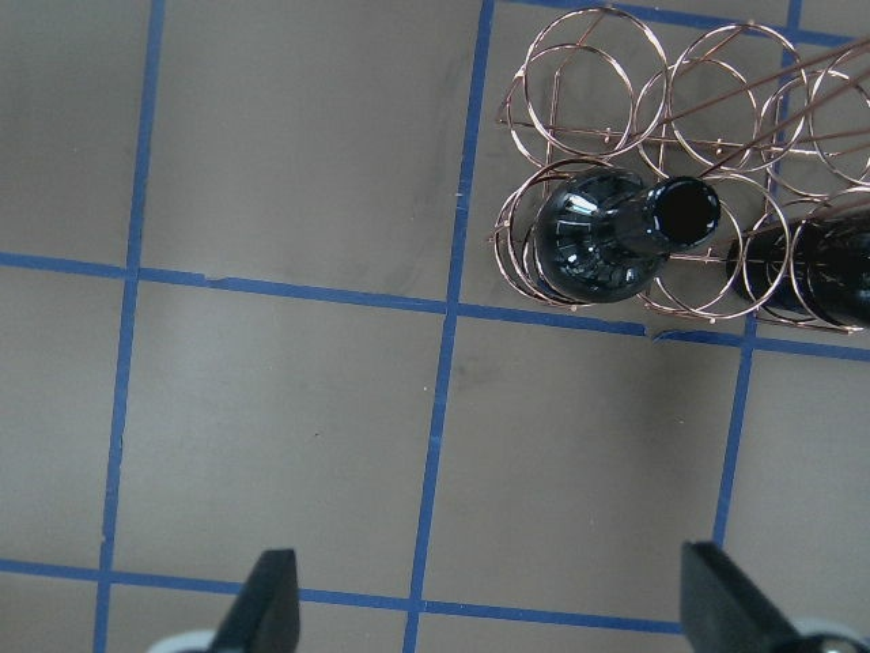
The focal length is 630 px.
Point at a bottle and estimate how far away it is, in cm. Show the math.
Position in the image: (608, 230)
Opposite edges: (626, 170), (626, 297)
Apparent span = 297 - 170 = 127 px
Physical span ≈ 6.4 cm
Distance from the camera = focal length · physical span / apparent span = 630 · 6.4 / 127 = 31.7 cm
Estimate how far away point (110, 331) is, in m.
0.480
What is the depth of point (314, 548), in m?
0.498
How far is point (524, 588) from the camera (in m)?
0.507
